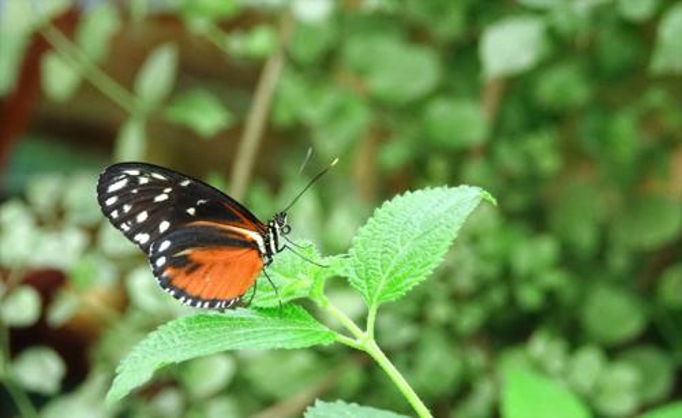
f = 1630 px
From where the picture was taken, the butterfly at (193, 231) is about 14 in away.
